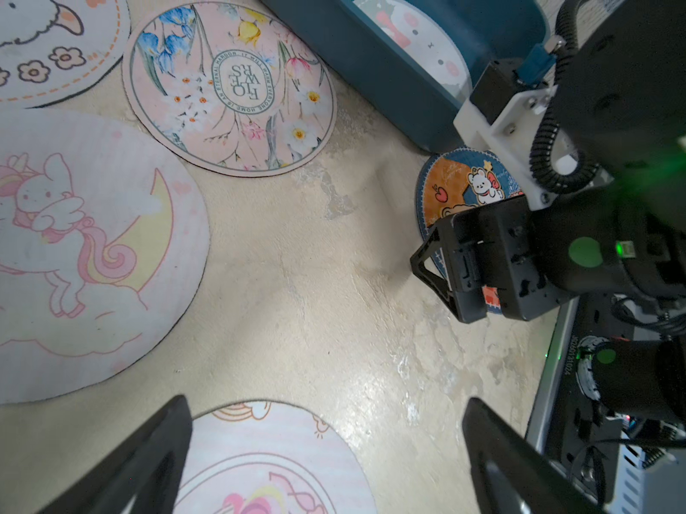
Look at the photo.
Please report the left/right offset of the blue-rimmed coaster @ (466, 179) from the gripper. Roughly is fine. 14cm to the right.
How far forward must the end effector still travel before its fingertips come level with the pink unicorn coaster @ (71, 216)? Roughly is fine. Approximately 11cm.
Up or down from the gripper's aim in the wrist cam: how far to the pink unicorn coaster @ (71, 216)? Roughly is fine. 2cm up.
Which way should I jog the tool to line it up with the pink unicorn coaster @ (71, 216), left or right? Left.
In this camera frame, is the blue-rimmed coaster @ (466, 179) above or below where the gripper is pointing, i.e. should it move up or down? Up.
